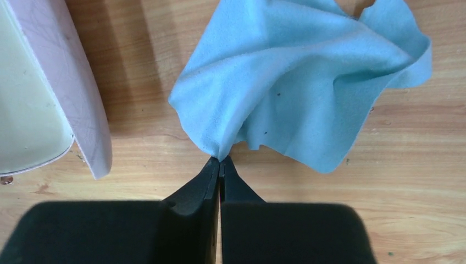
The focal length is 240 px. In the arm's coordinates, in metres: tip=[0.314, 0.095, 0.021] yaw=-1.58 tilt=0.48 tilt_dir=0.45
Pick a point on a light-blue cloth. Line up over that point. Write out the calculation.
Light-blue cloth: pixel (293, 66)
Where the gripper would land: (223, 158)
Error right in the image ≈ 0.037 m
Error up in the image ≈ 0.062 m
Image right, in the arm's axes = (cos(yaw), sin(yaw)) = (cos(-1.58), sin(-1.58)) = (-0.009, -1.000)
Image up, in the arm's axes = (-sin(yaw), cos(yaw)) = (1.000, -0.009)
Move = error right · image right + error up · image up = 0.037 · (-0.009, -1.000) + 0.062 · (1.000, -0.009) = (0.062, -0.038) m
Target = tip + move = (0.314, 0.095) + (0.062, -0.038) = (0.376, 0.057) m
Length of the move = √(0.062² + (-0.038)²) = 0.073 m
Lined up before the move (within 0.02 m)? 0.073 ≥ 0.02, so no
